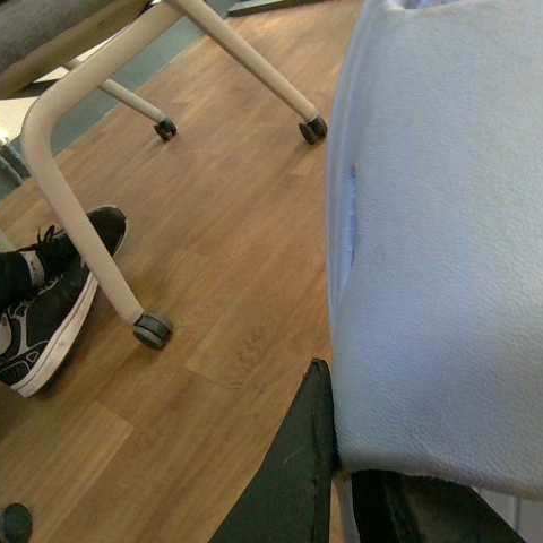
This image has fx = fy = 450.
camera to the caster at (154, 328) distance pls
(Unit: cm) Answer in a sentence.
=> The caster at (154, 328) lies at roughly 73 centimeters from the camera.
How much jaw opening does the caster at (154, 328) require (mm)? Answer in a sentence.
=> A grasp on the caster at (154, 328) requires a jaw opening of about 54 millimeters.
